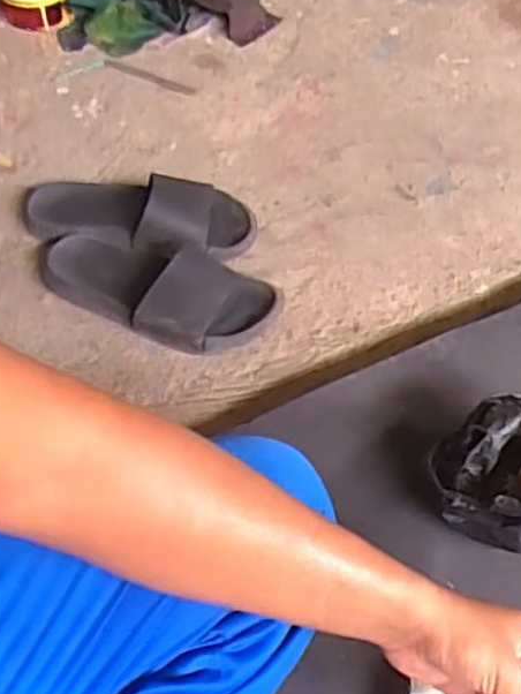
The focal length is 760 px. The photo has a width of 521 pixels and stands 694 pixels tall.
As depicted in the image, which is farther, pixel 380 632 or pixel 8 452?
pixel 380 632

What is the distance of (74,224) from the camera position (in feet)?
3.076

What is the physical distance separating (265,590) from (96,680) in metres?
0.138

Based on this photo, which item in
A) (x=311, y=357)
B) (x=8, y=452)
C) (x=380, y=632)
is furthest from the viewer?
(x=311, y=357)

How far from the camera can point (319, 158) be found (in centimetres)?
105.0

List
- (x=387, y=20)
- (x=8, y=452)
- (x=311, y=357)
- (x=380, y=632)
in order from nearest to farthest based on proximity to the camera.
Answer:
(x=8, y=452) < (x=380, y=632) < (x=311, y=357) < (x=387, y=20)

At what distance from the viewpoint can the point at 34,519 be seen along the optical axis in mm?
404

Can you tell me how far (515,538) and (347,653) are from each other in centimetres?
17.4

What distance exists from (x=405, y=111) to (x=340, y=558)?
82.6 cm

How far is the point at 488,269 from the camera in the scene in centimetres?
93.8

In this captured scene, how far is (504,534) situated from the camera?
0.622 meters

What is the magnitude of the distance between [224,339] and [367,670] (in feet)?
1.272

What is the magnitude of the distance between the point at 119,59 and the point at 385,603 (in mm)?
948

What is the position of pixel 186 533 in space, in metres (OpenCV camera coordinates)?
(-0.041, 0.107, 0.436)

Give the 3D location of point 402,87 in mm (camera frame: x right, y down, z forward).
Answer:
(219, -389, 1161)

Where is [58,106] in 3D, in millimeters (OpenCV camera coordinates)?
(-268, -323, 1102)

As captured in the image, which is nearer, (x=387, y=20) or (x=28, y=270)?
(x=28, y=270)

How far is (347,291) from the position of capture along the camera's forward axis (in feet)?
3.033

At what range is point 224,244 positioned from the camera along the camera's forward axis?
94.7cm

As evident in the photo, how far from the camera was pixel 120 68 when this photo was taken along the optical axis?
1.160m

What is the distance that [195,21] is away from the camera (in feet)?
3.896

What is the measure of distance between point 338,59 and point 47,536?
3.179 feet

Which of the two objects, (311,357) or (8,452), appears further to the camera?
(311,357)
